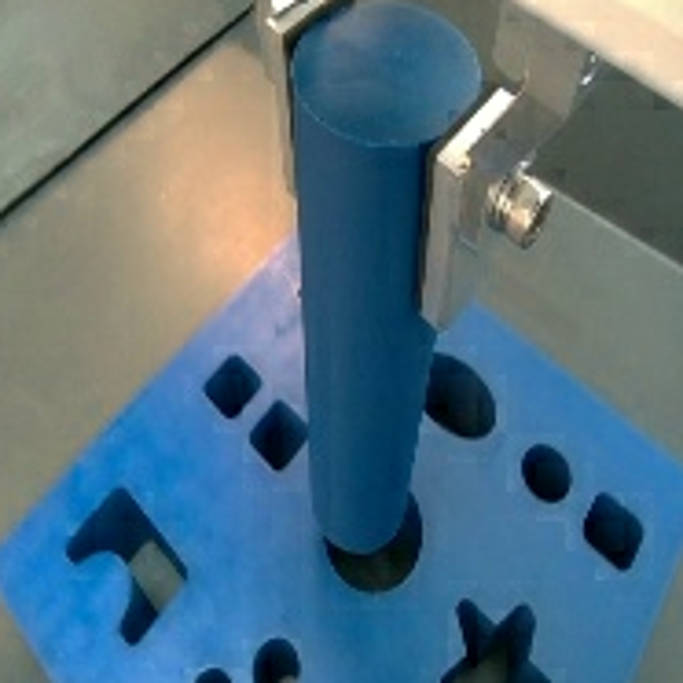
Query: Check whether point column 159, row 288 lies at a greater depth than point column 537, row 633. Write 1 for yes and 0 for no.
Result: 1
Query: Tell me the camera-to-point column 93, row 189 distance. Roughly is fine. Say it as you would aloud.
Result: Four hundred sixteen millimetres
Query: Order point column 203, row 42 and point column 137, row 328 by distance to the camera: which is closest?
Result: Point column 137, row 328
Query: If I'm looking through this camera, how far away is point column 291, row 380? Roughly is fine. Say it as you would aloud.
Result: Two hundred eighty-three millimetres
